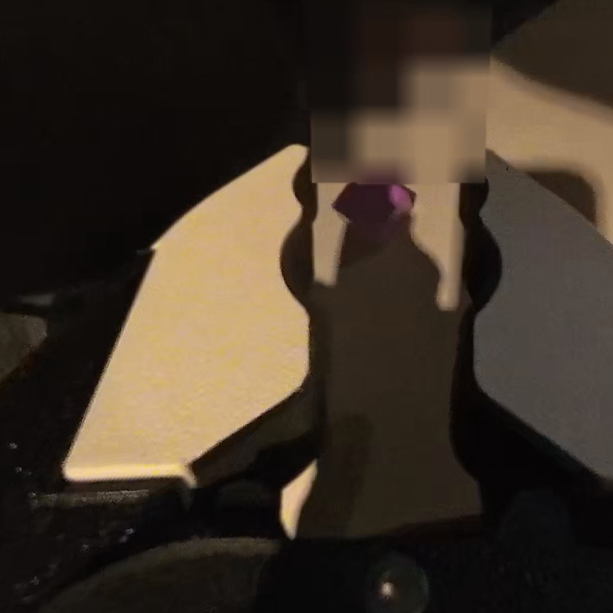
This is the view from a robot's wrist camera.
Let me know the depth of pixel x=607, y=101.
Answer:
196 mm.
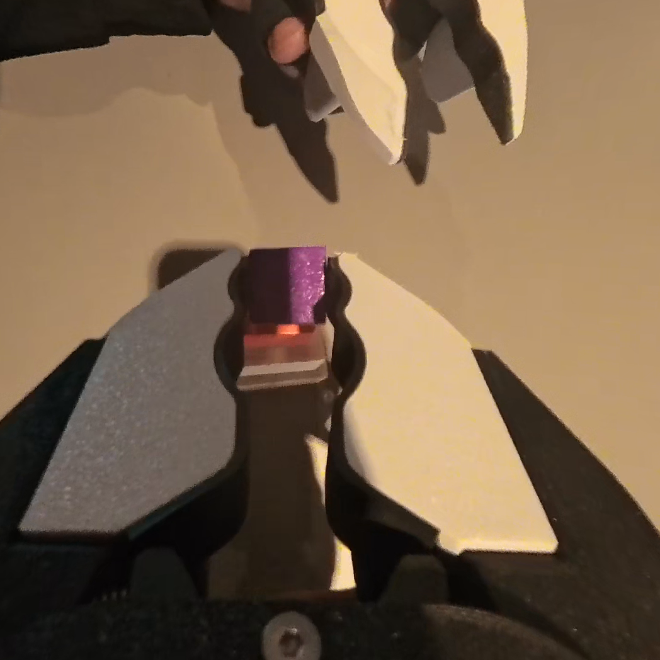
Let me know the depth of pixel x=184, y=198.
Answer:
272 mm.
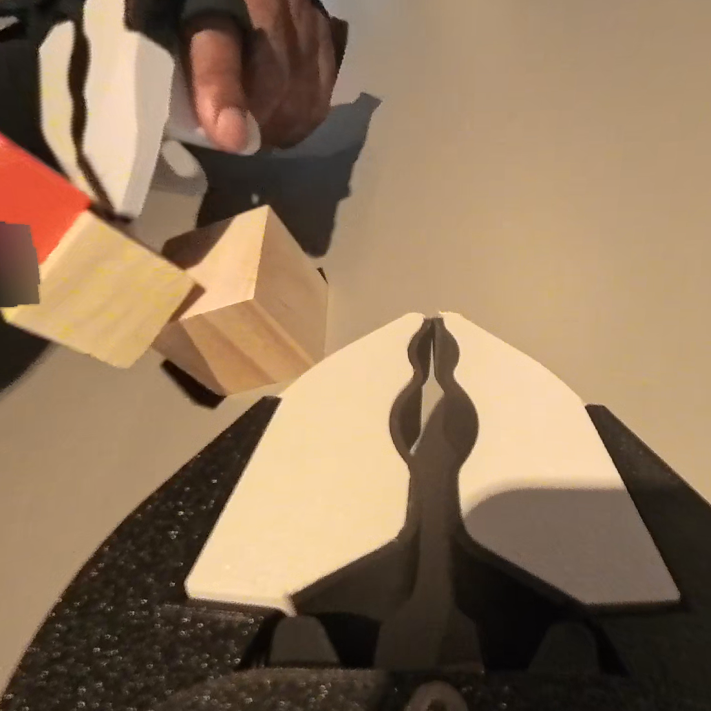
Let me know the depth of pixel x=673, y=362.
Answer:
159 mm.
